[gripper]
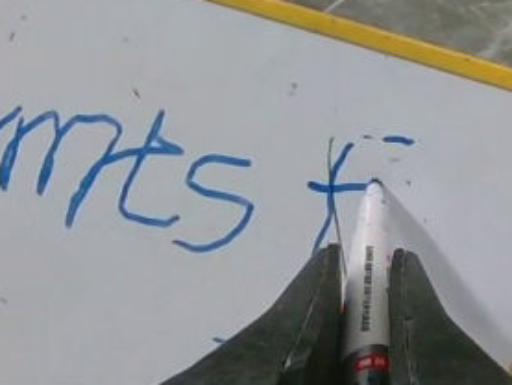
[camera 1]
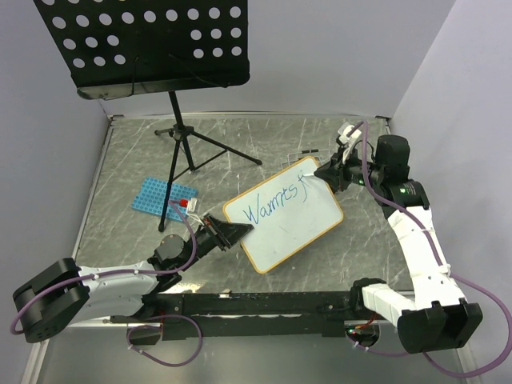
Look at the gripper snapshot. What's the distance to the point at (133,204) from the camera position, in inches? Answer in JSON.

{"estimate_in": 9.3}

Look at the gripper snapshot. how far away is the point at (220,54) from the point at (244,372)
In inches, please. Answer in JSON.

{"estimate_in": 5.7}

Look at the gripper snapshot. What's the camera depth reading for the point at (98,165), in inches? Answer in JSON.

{"estimate_in": 9.4}

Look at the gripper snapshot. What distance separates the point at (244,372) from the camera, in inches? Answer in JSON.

{"estimate_in": 3.5}

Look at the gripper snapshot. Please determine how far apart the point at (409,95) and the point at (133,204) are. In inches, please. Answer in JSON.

{"estimate_in": 3.7}

